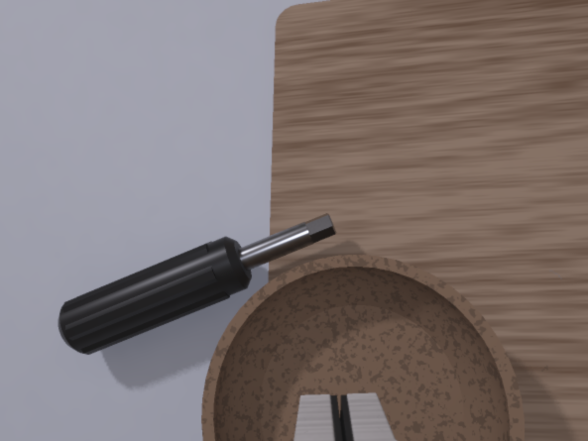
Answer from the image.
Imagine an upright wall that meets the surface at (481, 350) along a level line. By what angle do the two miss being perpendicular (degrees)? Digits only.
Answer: 74
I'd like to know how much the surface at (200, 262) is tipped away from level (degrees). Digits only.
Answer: 8
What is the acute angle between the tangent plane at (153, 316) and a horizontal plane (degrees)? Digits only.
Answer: 53
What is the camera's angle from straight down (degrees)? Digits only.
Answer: 21
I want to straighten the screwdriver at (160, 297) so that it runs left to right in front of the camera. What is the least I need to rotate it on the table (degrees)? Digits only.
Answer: 20
